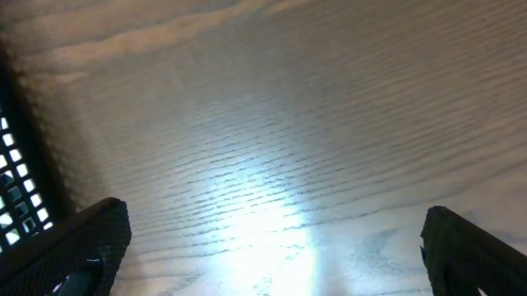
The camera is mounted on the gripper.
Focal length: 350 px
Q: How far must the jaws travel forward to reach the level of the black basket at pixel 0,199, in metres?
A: 0.105 metres.
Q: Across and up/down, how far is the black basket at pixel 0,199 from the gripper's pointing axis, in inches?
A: Left: 7.1 inches; down: 3.2 inches.
